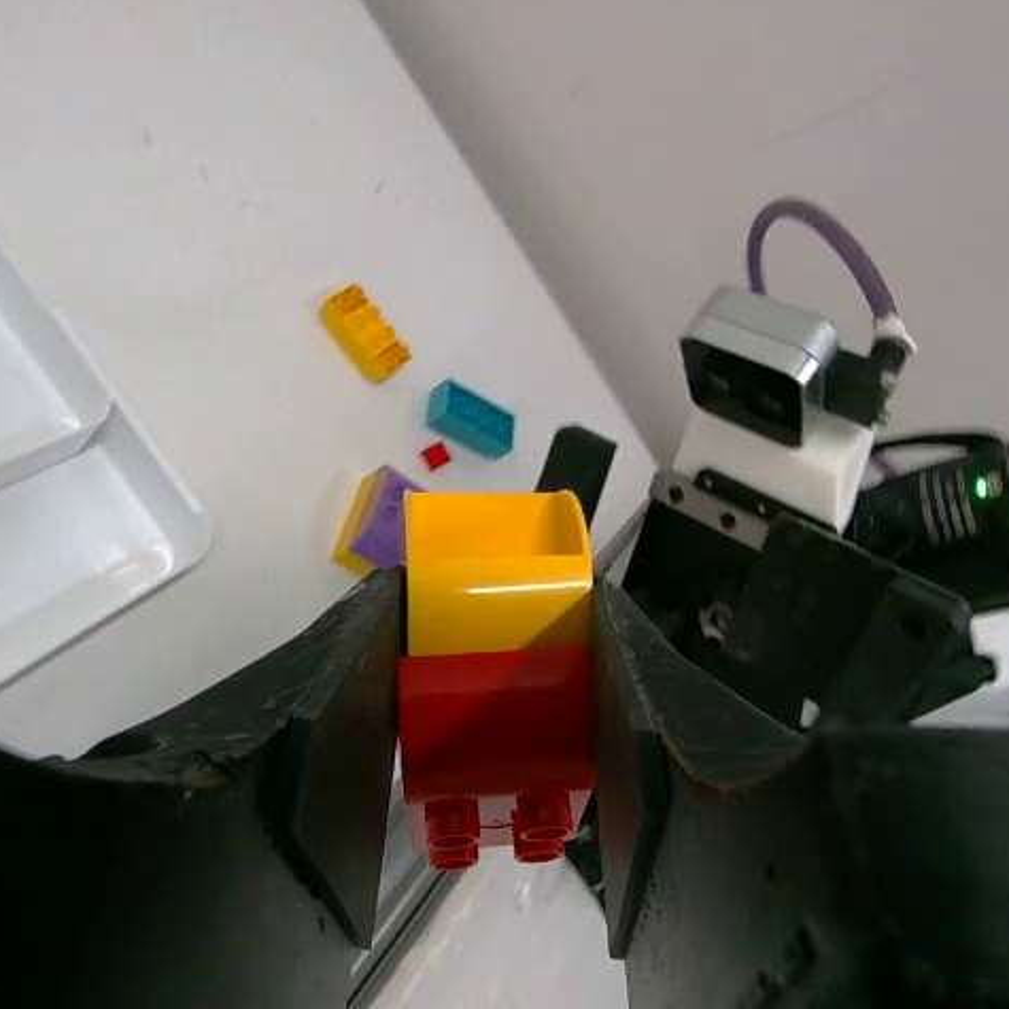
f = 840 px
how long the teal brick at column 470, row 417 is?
7 centimeters
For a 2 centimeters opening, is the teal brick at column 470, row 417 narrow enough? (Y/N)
N
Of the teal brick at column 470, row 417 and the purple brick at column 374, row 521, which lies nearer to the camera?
the purple brick
